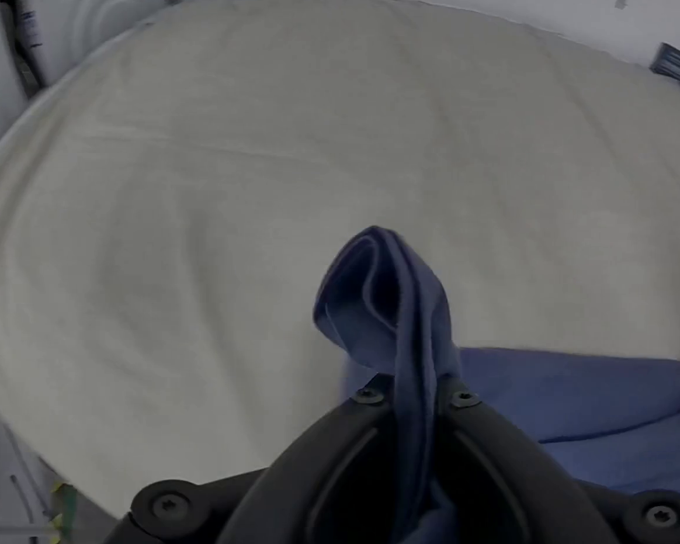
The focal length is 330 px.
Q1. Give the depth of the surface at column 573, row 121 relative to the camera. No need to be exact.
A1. 0.38 m

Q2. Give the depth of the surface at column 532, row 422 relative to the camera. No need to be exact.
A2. 0.18 m

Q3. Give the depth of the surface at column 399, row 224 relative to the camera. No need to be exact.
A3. 0.28 m

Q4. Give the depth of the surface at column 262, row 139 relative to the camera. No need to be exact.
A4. 0.35 m

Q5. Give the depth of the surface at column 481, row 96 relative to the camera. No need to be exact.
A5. 0.40 m

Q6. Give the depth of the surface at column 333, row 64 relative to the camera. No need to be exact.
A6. 0.44 m

